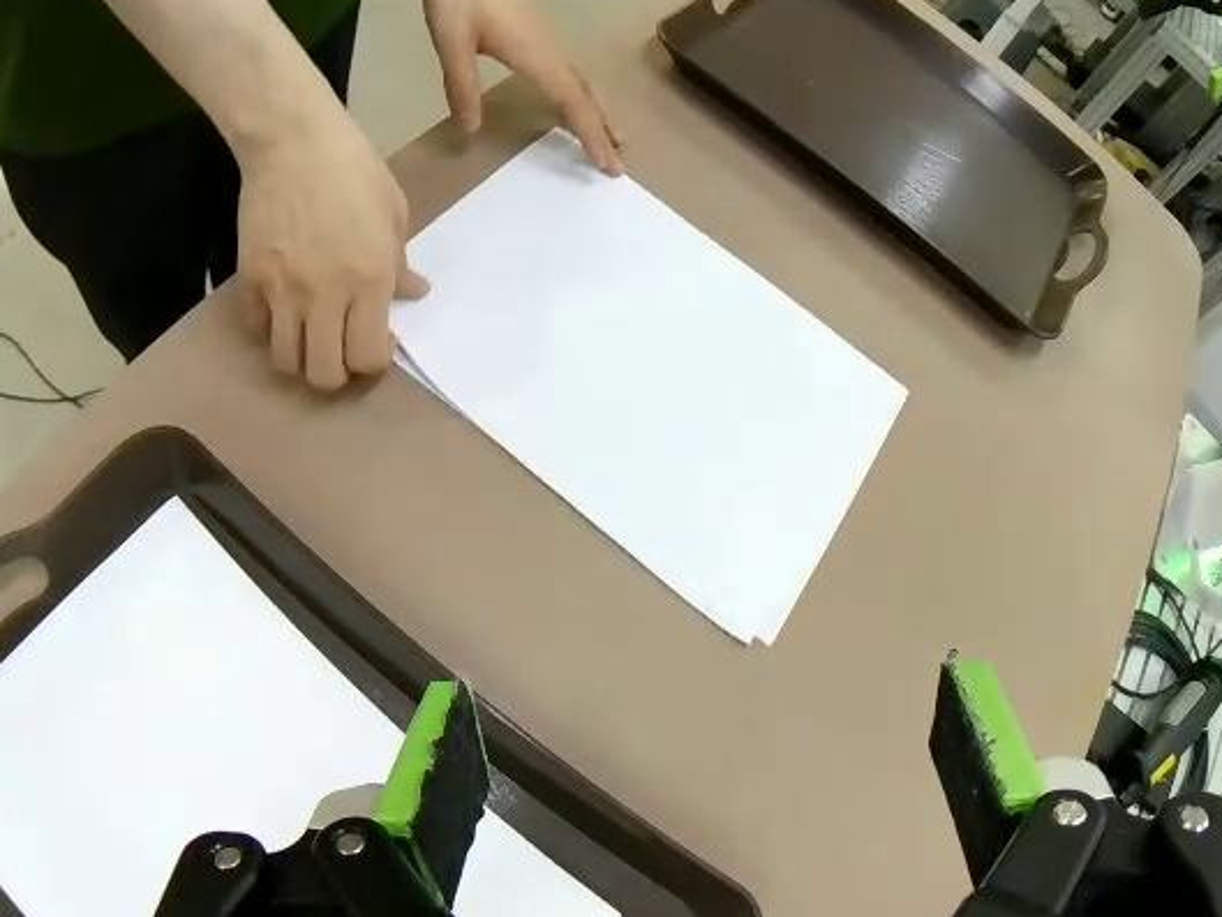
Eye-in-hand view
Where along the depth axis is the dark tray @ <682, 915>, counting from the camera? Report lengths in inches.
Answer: 14.2 in
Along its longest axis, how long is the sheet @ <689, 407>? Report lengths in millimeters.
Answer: 302 mm
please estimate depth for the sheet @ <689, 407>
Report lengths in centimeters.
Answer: 48.7 cm
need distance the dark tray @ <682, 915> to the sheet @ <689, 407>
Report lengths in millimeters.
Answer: 280 mm
